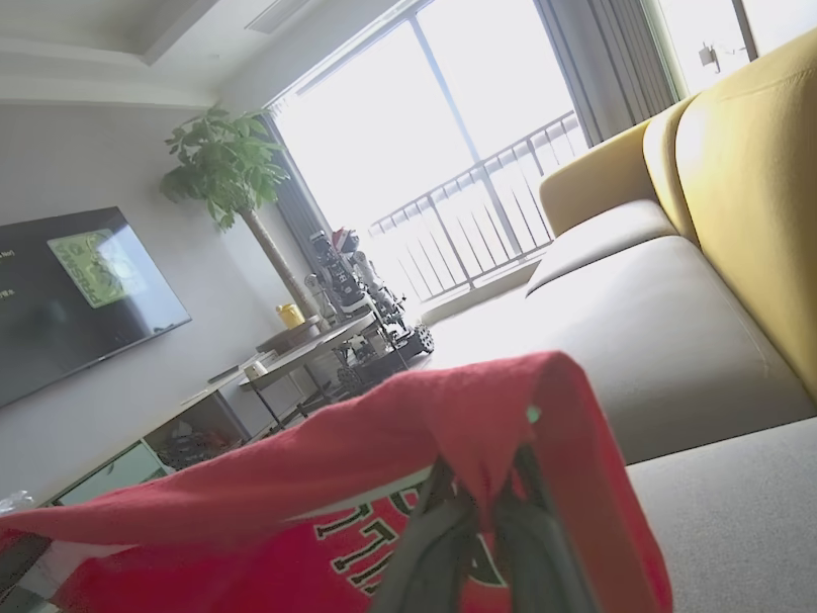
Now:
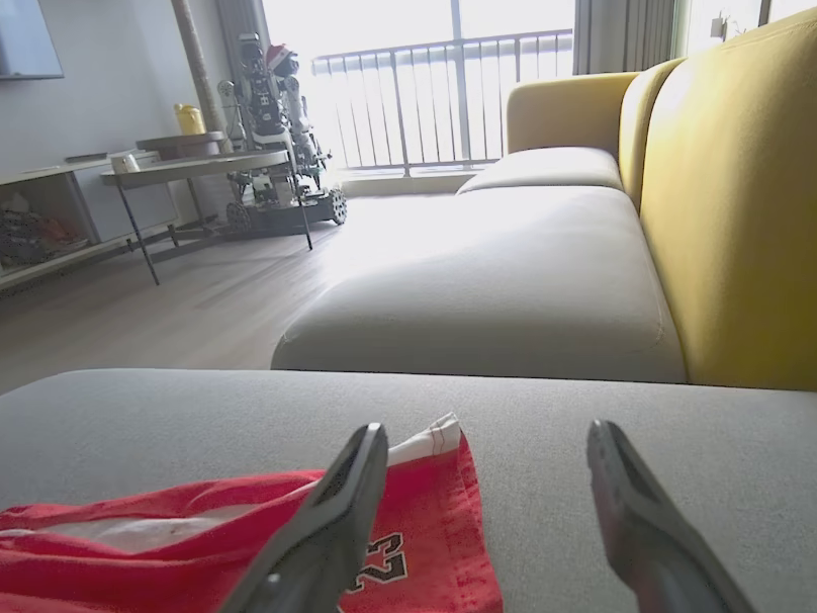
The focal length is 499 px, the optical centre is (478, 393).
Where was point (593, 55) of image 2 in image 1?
[598, 119]
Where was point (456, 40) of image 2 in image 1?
[477, 164]
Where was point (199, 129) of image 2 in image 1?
[300, 320]
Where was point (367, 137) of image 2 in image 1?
[429, 270]
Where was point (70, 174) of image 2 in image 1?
[216, 393]
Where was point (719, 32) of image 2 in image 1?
[710, 59]
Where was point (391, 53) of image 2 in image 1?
[428, 196]
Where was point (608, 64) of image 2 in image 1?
[615, 120]
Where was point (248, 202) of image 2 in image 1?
[352, 362]
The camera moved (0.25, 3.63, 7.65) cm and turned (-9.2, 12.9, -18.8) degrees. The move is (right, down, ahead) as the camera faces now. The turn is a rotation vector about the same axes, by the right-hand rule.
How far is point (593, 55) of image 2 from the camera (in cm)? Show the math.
Match in image 1: (598, 119)
Lens distortion: small
Corrected for the turn = (598, 119) rotated by (9.2, -12.9, 18.8) degrees = (590, 63)
Shift in y = 63 - 55 = 8 px, too small to triangulate
Estimated depth ≈ 314.2 cm
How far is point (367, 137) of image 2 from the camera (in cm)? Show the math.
Match in image 1: (429, 270)
Lens distortion: small
Corrected for the turn = (429, 270) rotated by (9.2, -12.9, 18.8) degrees = (368, 145)
Shift in y = 145 - 137 = 8 px, too small to triangulate
Estimated depth ≈ 384.4 cm
